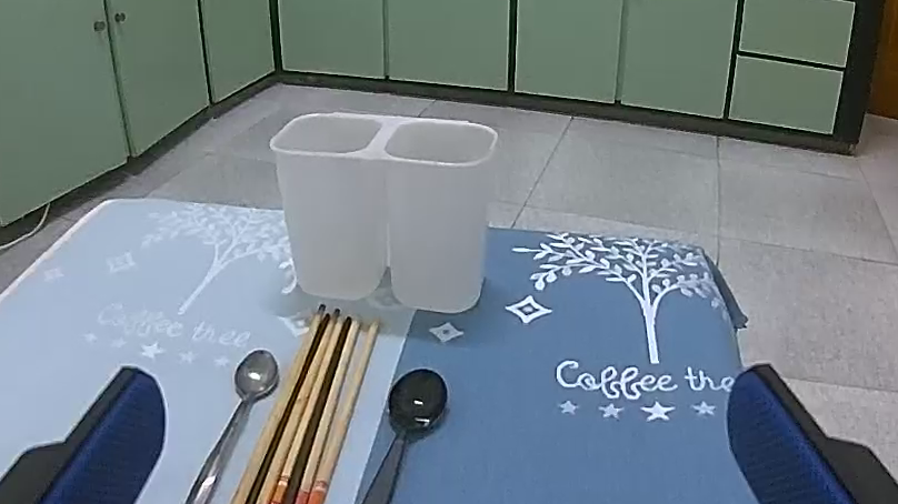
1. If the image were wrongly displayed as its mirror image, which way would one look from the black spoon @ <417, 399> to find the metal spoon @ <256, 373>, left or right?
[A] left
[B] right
[B] right
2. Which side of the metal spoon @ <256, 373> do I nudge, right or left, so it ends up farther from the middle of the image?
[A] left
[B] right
[B] right
